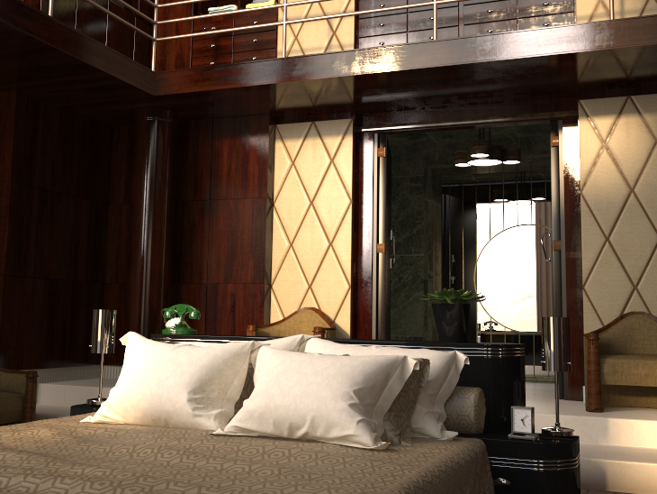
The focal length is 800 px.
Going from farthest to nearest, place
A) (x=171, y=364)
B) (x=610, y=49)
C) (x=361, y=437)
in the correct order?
(x=610, y=49)
(x=171, y=364)
(x=361, y=437)

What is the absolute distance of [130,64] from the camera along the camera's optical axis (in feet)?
16.5

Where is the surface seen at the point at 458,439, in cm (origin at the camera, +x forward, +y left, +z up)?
(249, -40, -59)

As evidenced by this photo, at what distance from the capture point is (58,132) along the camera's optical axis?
5.56 meters

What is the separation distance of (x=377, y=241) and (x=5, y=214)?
8.15 ft

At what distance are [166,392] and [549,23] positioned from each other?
12.6 ft

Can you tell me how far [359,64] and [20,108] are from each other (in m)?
2.28

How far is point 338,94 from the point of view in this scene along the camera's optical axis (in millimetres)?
5182

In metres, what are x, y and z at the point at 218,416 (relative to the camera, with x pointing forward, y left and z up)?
(2.47, 0.34, -0.52)

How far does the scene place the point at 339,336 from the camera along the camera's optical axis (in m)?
5.45

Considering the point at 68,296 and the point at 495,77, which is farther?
the point at 68,296

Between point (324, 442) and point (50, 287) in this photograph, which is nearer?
point (324, 442)

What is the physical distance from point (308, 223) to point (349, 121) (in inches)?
30.3

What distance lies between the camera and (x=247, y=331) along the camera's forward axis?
220 inches

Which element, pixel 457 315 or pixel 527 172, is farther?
pixel 527 172

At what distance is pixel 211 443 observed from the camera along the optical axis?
217cm

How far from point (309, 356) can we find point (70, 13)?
3.94 m

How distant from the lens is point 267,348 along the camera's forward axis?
8.40 feet

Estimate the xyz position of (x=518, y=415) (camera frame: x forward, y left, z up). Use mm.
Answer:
(2625, -616, -543)

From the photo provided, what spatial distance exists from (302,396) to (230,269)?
3.43 meters

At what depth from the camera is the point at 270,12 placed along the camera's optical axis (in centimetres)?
596

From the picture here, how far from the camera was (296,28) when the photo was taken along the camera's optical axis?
5.78 meters

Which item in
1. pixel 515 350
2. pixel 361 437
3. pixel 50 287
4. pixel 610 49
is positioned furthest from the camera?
pixel 50 287
